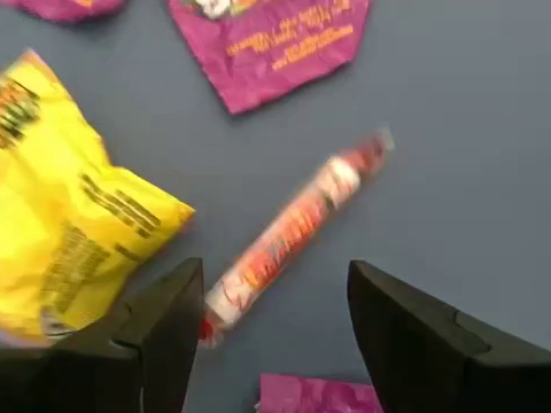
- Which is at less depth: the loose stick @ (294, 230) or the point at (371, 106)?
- the loose stick @ (294, 230)
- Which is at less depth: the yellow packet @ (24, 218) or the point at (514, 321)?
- the yellow packet @ (24, 218)
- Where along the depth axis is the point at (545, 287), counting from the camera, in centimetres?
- 13.6 centimetres
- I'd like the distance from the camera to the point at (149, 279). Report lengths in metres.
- 0.115 metres
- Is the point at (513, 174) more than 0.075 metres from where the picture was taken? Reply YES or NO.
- YES
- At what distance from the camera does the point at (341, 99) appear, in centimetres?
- 13.9 centimetres
